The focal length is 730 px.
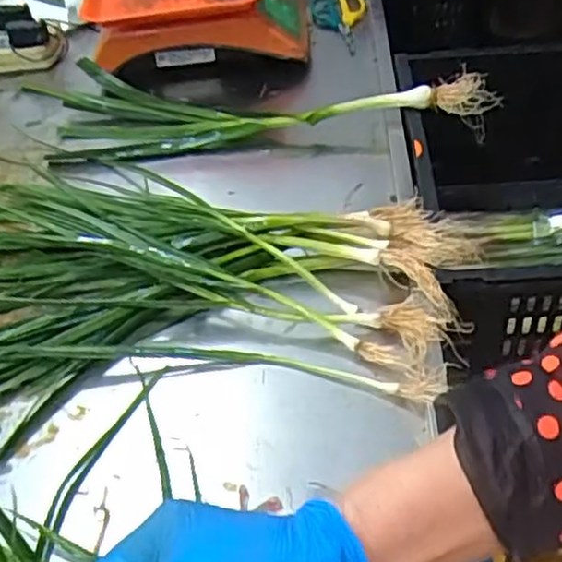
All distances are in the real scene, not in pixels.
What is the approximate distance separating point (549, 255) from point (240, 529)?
2.250 feet

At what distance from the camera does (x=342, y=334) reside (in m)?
0.647

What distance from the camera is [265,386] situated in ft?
2.090

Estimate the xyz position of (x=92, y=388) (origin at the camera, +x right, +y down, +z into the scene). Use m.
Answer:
(-0.171, 0.098, 0.666)

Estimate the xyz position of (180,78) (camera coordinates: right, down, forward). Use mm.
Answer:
(-136, -272, 971)

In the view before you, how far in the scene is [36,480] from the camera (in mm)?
593

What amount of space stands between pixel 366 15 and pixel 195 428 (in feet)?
2.222

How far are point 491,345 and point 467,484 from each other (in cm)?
43.5

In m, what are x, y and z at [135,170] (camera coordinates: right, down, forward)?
(-0.169, -0.128, 0.838)

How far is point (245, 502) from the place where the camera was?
0.572 m

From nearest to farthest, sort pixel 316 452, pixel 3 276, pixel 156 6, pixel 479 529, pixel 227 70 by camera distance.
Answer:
1. pixel 479 529
2. pixel 316 452
3. pixel 3 276
4. pixel 156 6
5. pixel 227 70

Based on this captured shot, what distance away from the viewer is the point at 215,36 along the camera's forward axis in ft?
2.983

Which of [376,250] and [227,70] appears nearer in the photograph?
[376,250]

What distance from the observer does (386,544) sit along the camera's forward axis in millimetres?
309

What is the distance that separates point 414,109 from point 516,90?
0.179 metres

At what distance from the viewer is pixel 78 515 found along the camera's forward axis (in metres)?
0.578

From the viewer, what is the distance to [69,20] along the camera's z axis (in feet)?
3.495

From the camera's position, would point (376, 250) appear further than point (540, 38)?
No

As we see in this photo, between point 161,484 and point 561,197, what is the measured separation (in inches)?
29.56

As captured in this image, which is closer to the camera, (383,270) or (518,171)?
(383,270)

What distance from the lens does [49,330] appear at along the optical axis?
0.674 meters

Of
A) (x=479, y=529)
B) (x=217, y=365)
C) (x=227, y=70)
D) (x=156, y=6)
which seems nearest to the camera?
(x=479, y=529)

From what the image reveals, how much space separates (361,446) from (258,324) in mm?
173
